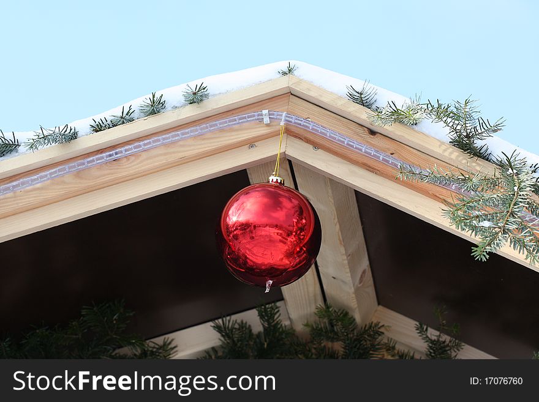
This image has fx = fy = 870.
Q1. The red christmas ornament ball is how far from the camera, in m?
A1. 1.52 m

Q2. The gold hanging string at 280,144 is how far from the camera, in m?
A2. 1.63 m

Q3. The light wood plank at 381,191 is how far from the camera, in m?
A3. 1.71 m

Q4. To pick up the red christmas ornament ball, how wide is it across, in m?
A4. 0.18 m

